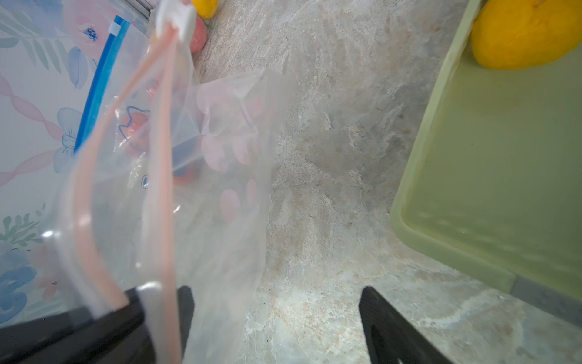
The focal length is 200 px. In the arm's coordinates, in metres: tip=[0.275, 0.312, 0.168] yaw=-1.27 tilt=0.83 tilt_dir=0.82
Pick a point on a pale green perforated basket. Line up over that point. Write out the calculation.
Pale green perforated basket: at (488, 206)
Where the gripper would land: (345, 261)
Gap right in the picture ≈ 0.127 m
Gap up in the picture ≈ 0.052 m
Picture right, in the arm's axes = (cos(yaw), sin(yaw)) = (cos(-1.27), sin(-1.27)) = (0.296, -0.955)
Picture up, in the arm's axes = (-sin(yaw), cos(yaw)) = (0.955, 0.296)
Move = gap right × picture right + gap up × picture up = 0.127 × (0.296, -0.955) + 0.052 × (0.955, 0.296) = (0.087, -0.106) m
Target = tip + move = (0.275, 0.312) + (0.087, -0.106) = (0.362, 0.206) m
Distance to move = √(0.087² + (-0.106)²) = 0.137 m
Lined up before moving (within 0.02 m)? 0.137 ≥ 0.02, so no
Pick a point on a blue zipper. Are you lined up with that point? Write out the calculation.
Blue zipper: at (108, 58)
Where the gripper would land: (345, 261)
Gap right in the picture ≈ -0.248 m
Gap up in the picture ≈ 0.228 m
Picture right, in the arm's axes = (cos(yaw), sin(yaw)) = (cos(-1.27), sin(-1.27)) = (0.296, -0.955)
Picture up, in the arm's axes = (-sin(yaw), cos(yaw)) = (0.955, 0.296)
Move = gap right × picture right + gap up × picture up = -0.248 × (0.296, -0.955) + 0.228 × (0.955, 0.296) = (0.144, 0.304) m
Target = tip + move = (0.275, 0.312) + (0.144, 0.304) = (0.419, 0.616) m
Distance to move = √(0.144² + 0.304²) = 0.336 m
Lined up (within 0.02 m)? 0.336 ≥ 0.02, so no
